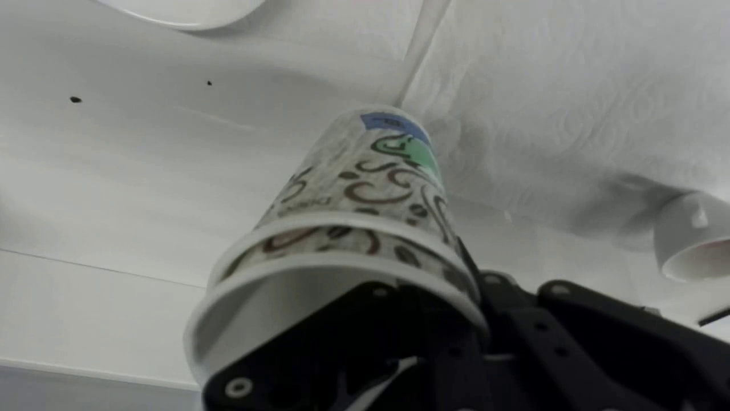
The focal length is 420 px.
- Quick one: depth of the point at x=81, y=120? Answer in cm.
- 28.3 centimetres.
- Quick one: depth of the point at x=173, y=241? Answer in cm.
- 40.9 centimetres.
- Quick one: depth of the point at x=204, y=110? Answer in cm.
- 27.0 centimetres.
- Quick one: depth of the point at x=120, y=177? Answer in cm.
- 33.2 centimetres.
